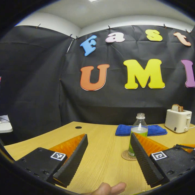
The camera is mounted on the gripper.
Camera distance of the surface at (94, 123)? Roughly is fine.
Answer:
approximately 74 cm
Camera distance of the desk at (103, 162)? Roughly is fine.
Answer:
approximately 22 cm
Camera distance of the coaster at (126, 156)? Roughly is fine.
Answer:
approximately 23 cm
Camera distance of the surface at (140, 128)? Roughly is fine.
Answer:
approximately 23 cm
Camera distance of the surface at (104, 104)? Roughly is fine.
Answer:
approximately 70 cm
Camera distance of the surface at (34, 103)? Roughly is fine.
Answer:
approximately 65 cm
